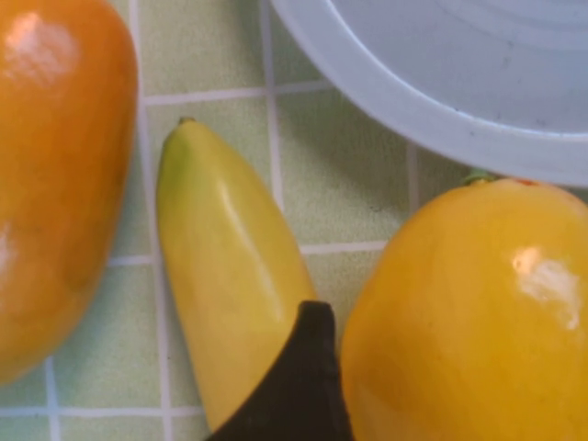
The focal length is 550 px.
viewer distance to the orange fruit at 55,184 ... 0.140 metres
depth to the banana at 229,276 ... 0.147 metres
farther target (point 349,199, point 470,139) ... point 349,199
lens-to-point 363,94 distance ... 0.151 metres
